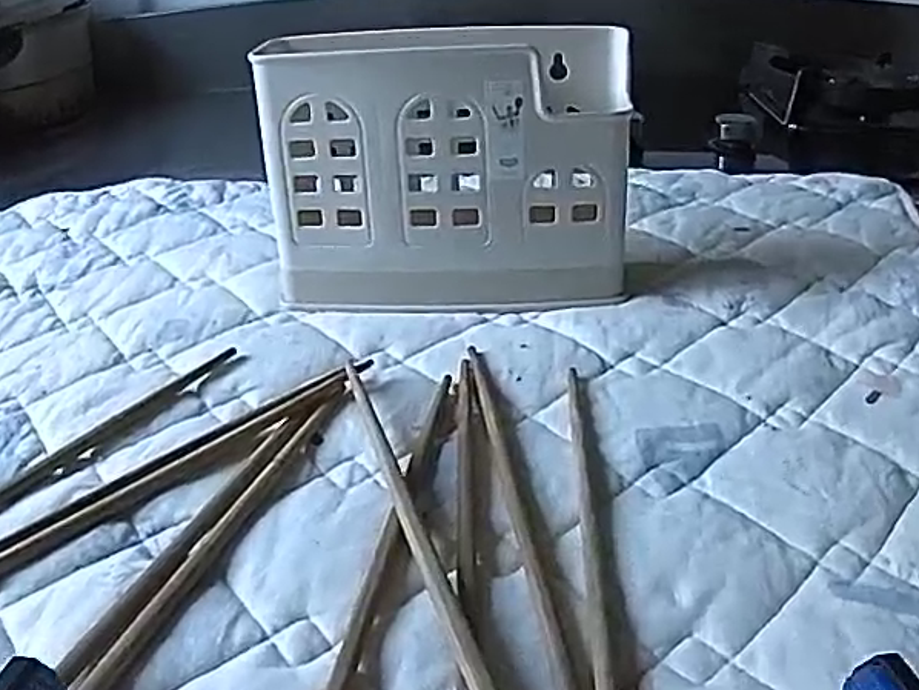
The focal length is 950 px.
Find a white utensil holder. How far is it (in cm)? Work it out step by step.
Location: (443, 195)
Opposite edges: (270, 179), (623, 162)
Apparent size = √((623 - 270)² + (179 - 162)²) = 353 px
Real size ≈ 18.5 cm
Distance = focal length · real size / apparent size = 950 · 18.5 / 353 = 49.8 cm
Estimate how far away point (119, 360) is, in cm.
48.1
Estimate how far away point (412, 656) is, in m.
0.289
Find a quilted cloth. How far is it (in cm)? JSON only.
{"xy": [909, 460], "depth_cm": 36.4}
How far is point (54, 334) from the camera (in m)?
0.520
